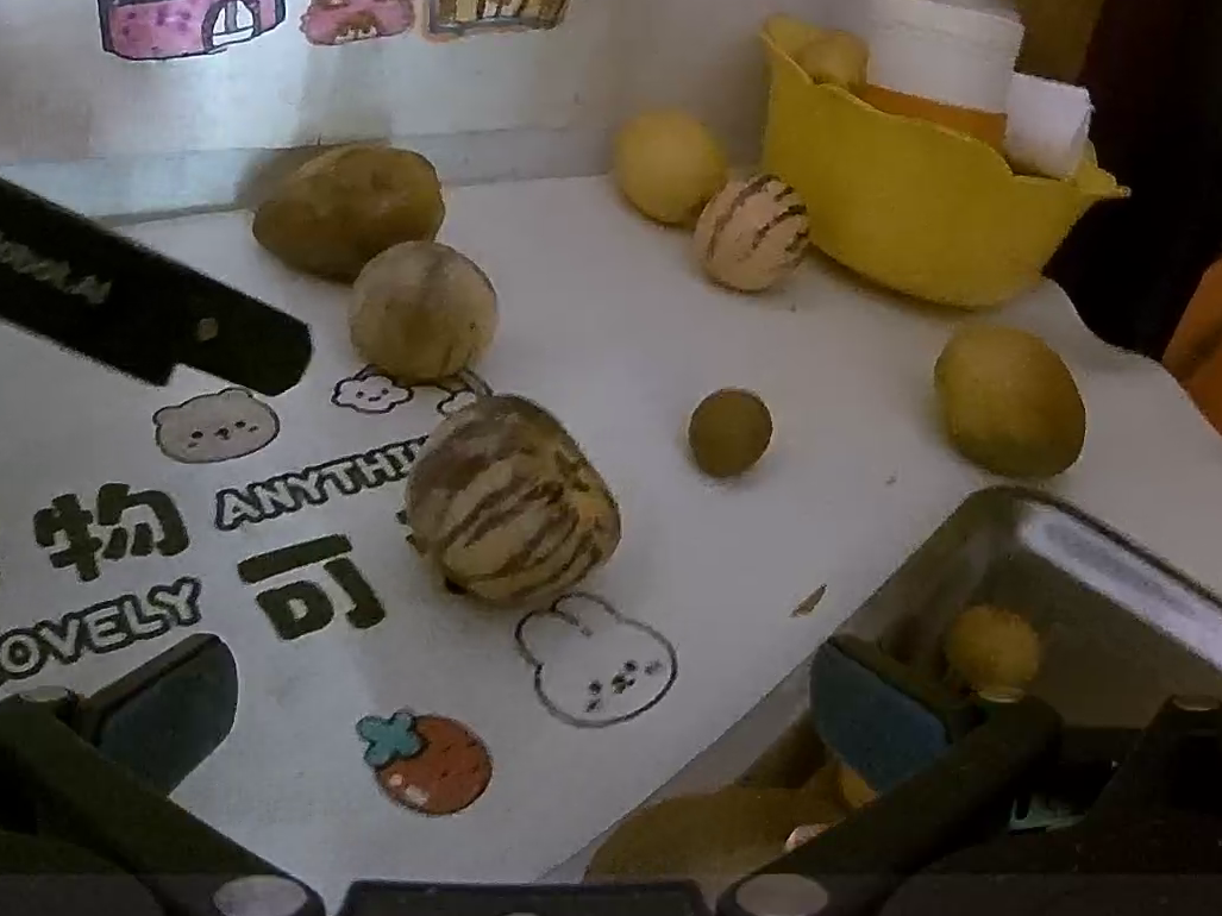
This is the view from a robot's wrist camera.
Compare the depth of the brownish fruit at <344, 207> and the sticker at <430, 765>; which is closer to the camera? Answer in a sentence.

That's the sticker.

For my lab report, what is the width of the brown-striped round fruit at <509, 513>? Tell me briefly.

Best guess: 46 mm.

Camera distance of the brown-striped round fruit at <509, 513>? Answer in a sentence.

It's roughly 203 mm from the lens.

